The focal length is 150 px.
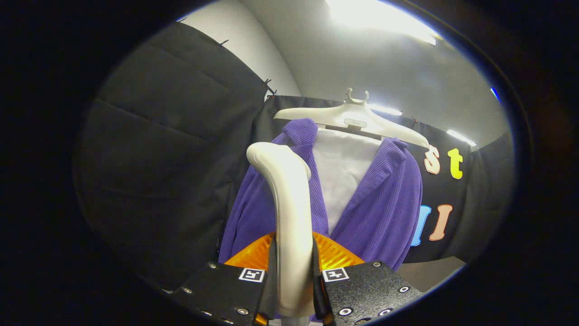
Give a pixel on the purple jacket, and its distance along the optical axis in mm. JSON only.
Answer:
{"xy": [375, 204], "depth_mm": 202}

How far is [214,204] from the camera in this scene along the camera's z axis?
0.682m

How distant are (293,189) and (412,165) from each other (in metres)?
0.237

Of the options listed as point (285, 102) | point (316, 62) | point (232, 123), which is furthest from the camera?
point (316, 62)

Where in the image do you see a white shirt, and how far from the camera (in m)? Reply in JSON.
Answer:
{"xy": [343, 176], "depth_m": 0.247}

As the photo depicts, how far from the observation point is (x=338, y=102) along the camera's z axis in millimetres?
951

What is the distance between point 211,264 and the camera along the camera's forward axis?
0.062m

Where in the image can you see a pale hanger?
[357,118]

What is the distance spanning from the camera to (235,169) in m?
0.831

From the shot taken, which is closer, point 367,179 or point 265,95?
point 367,179

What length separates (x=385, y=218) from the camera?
7.35 inches

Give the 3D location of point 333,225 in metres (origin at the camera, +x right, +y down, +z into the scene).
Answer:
(0.061, 0.104, 0.216)

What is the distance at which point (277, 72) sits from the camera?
2.012 metres

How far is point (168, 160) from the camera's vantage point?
18.74 inches

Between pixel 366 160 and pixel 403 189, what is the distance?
0.303 feet

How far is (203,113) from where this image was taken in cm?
61.6

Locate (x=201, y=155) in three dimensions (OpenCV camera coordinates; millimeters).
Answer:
(-470, -77, 636)

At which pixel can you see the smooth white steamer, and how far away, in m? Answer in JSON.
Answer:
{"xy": [289, 217], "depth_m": 0.116}

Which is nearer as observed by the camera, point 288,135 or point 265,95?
point 288,135

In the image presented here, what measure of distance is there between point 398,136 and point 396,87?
8.646 ft

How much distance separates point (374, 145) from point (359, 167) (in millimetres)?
60
